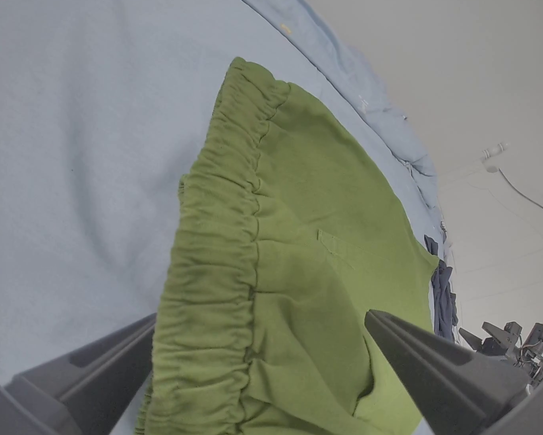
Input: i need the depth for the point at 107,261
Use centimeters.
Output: Maybe 7.0 centimeters.
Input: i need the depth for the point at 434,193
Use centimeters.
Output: Maybe 69.5 centimeters.
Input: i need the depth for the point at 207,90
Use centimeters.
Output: Maybe 13.8 centimeters.
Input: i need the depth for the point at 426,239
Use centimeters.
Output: Maybe 52.2 centimeters.
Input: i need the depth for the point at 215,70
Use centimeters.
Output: Maybe 15.3 centimeters.
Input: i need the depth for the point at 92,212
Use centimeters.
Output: Maybe 7.1 centimeters.
